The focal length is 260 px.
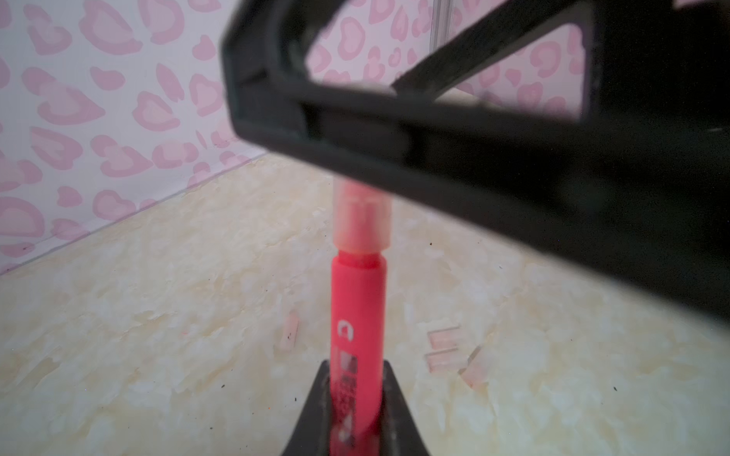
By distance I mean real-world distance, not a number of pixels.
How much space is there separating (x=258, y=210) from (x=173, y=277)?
5.94 inches

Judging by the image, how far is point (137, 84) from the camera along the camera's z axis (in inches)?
15.57

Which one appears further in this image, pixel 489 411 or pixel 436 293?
pixel 436 293

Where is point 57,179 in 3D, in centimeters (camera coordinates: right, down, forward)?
(-49.9, -7.4, 39.6)

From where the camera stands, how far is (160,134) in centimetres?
44.6

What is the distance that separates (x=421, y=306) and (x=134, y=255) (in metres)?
0.44

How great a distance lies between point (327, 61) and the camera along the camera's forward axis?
0.55 m

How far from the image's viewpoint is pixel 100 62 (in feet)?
1.18

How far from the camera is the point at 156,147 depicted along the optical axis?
453mm

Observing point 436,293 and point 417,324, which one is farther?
point 436,293

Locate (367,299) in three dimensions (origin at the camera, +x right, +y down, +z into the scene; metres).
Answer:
(0.000, 0.017, 0.066)

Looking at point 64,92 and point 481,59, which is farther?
point 64,92

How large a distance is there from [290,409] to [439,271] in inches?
8.61

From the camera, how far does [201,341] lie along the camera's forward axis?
11.82 inches

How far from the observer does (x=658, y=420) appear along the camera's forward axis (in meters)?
0.23

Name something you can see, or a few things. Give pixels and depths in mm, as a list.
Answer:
- pink pen [358, 309]: 66 mm

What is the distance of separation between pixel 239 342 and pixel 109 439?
138mm

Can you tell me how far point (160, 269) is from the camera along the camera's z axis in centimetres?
37.2
